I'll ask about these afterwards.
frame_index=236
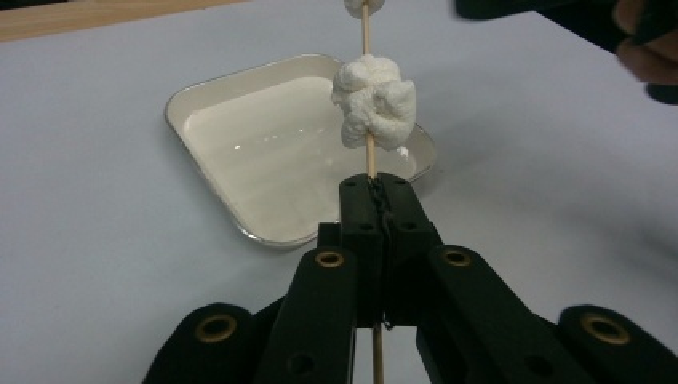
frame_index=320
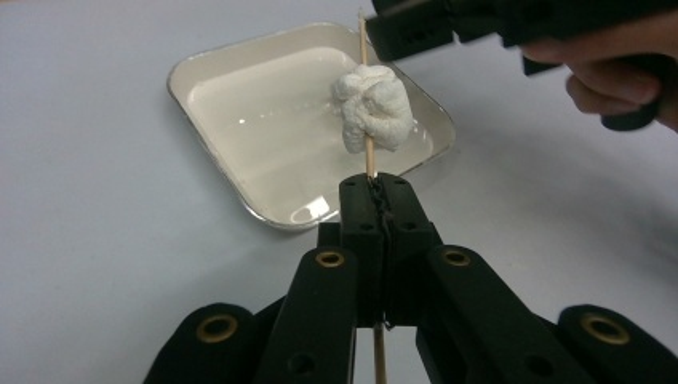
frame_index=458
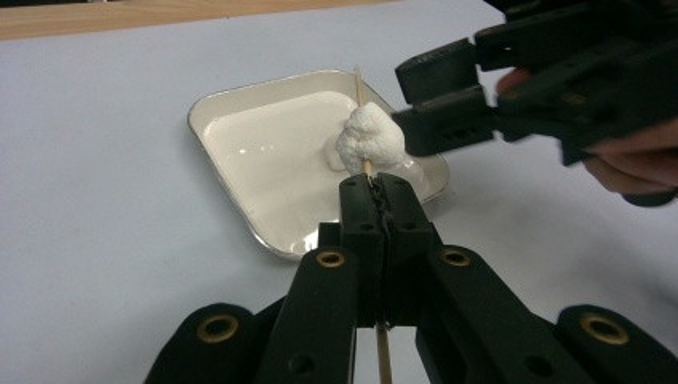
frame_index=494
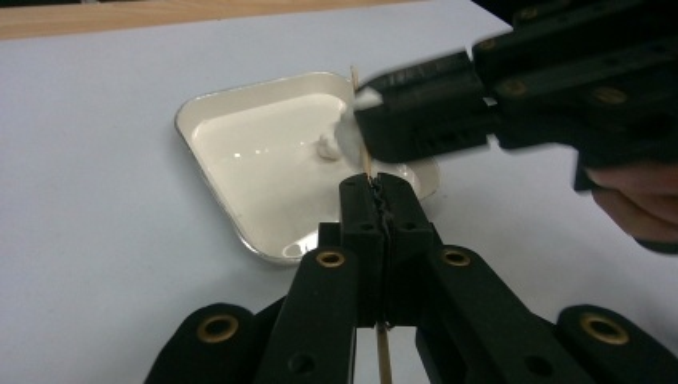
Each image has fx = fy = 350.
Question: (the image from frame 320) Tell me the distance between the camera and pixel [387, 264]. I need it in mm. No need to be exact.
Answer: 82

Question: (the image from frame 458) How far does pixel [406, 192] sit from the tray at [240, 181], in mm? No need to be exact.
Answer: 160

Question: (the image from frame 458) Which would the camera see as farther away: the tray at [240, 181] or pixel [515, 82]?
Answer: tray at [240, 181]

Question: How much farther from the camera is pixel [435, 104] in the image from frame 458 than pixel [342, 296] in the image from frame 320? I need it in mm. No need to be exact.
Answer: 86

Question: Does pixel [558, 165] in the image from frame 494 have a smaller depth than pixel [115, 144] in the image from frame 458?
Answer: no

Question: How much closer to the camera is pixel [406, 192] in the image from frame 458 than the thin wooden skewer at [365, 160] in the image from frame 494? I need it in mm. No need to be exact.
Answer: 22

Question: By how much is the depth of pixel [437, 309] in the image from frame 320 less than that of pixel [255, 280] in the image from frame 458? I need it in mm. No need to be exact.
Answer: 125

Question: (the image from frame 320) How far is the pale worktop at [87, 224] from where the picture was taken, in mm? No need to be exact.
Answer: 179

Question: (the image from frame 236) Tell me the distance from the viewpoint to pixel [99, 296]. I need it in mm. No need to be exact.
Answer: 173

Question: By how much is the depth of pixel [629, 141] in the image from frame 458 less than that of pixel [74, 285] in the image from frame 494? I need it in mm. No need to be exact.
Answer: 27

